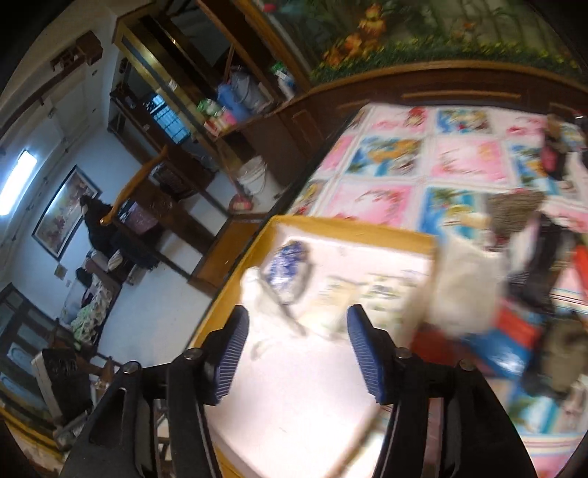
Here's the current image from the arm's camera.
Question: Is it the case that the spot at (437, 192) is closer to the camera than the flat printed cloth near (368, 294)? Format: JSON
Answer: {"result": false}

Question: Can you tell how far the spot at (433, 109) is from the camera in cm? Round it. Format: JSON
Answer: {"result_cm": 38}

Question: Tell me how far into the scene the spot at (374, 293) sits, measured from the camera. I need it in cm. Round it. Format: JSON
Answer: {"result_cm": 20}

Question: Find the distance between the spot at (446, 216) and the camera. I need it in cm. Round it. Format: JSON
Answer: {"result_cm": 23}

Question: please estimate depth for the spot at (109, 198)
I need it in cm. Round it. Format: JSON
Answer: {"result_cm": 340}

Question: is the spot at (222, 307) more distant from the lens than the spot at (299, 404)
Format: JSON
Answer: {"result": true}

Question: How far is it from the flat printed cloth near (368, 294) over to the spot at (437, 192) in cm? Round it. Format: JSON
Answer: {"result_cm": 18}

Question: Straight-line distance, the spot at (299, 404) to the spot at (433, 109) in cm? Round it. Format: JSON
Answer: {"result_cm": 61}

